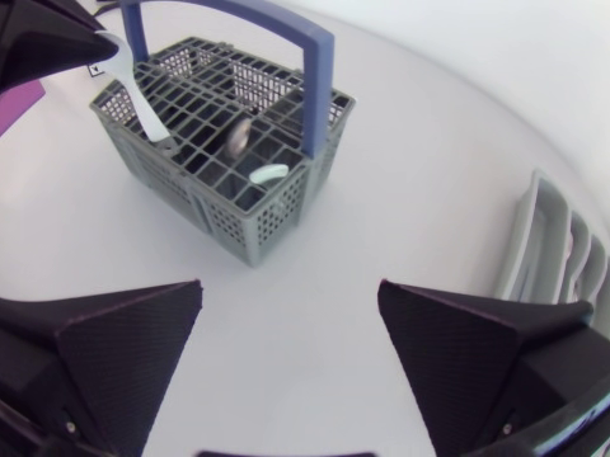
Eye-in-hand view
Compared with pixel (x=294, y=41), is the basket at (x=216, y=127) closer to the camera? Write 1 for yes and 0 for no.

0

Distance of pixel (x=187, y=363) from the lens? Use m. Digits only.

0.232

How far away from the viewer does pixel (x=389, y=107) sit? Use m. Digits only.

0.410

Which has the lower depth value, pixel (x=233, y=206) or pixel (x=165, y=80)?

pixel (x=233, y=206)

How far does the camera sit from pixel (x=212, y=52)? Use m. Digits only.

0.254

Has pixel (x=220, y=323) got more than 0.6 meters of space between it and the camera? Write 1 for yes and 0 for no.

0

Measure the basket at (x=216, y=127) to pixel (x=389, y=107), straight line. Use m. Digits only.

0.308

